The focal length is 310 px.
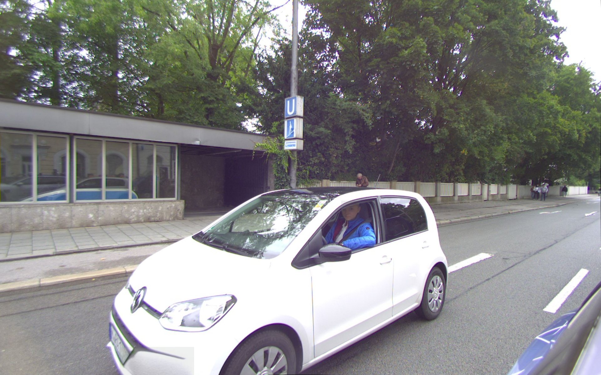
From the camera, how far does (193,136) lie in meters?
9.85

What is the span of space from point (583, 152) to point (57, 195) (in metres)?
44.8

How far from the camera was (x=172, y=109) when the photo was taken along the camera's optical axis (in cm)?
1257

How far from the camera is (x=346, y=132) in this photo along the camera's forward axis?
14.0 m

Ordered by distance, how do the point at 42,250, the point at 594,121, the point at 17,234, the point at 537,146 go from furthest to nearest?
the point at 594,121, the point at 537,146, the point at 17,234, the point at 42,250

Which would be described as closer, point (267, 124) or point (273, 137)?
point (273, 137)

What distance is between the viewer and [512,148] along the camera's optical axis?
1127 inches

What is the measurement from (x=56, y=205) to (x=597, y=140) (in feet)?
157

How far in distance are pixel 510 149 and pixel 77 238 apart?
33241 mm

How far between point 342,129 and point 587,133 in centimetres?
3248

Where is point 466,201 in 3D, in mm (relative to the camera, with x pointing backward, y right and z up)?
(-24102, 13203, -1274)

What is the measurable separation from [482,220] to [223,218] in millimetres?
13805

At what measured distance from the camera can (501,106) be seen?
55.3 ft

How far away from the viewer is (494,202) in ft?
77.8

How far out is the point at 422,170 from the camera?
66.2 feet

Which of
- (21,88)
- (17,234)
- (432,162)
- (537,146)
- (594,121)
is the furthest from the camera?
(594,121)

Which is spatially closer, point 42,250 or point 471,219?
point 42,250

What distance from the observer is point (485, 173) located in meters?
28.6

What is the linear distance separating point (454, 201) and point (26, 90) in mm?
24212

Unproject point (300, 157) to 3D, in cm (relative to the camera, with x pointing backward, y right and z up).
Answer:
(-1308, 17, 105)

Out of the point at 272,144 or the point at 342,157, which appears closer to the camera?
the point at 272,144

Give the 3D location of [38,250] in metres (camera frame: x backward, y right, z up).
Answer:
(-6.05, -5.01, -1.25)

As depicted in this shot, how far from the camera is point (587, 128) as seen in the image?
31446mm
